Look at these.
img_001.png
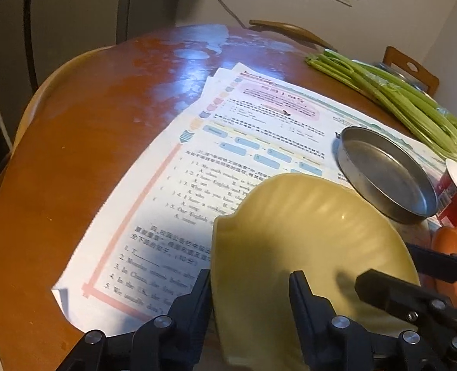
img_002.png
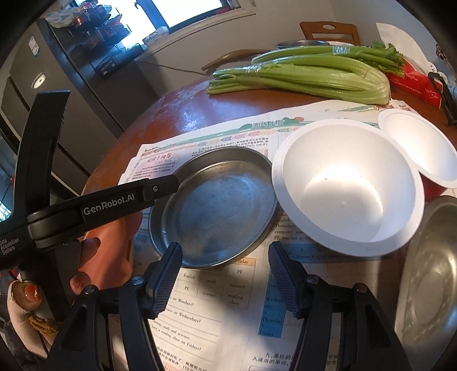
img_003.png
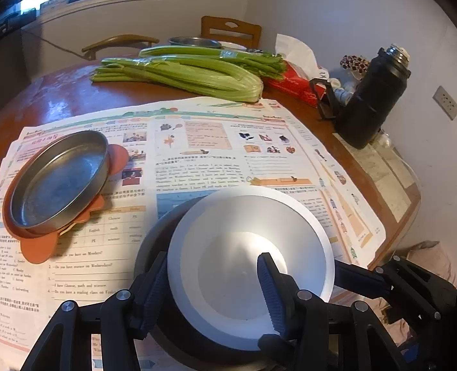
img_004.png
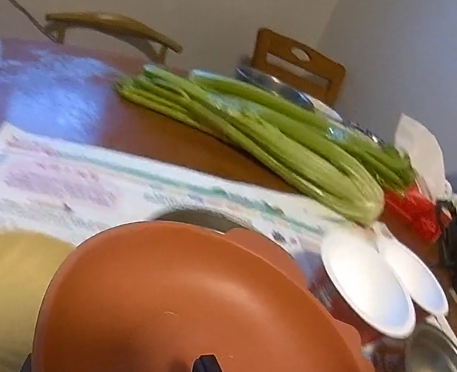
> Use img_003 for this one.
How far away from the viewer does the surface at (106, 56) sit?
90.4cm
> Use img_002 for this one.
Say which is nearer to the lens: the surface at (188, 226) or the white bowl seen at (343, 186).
the white bowl seen at (343, 186)
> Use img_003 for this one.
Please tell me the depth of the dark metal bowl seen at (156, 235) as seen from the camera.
13.7cm
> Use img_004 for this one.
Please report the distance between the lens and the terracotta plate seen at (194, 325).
13.9cm
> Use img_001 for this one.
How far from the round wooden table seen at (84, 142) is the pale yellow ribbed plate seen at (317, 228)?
20.1cm
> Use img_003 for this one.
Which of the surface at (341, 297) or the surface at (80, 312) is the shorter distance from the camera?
the surface at (80, 312)
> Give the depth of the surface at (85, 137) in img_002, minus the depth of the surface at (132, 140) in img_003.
44.9cm
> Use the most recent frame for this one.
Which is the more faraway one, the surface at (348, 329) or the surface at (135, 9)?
the surface at (135, 9)
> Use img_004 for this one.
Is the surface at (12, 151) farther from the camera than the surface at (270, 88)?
no
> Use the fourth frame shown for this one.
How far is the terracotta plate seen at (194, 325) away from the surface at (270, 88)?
67.3cm
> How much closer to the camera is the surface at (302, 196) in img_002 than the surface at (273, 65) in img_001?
25.3cm
